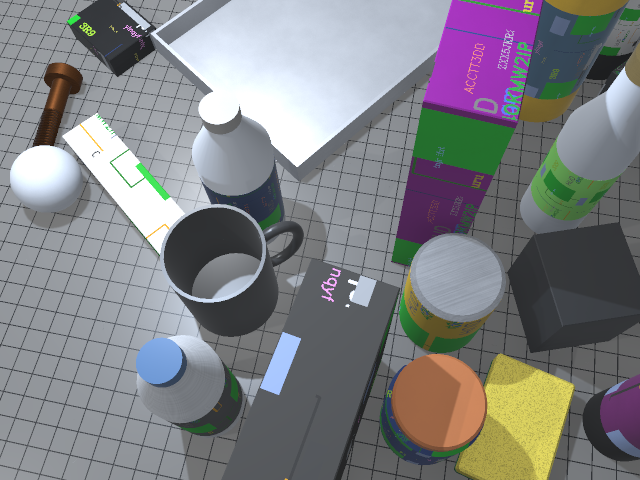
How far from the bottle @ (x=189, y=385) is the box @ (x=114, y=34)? 0.451 m
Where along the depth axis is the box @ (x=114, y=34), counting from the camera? 0.688 m
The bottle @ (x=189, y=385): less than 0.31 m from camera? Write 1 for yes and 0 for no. 0
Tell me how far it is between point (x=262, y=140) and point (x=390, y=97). 0.221 m
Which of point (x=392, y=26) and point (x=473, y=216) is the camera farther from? point (x=392, y=26)
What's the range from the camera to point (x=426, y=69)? 0.678 m
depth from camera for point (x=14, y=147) 0.667 m
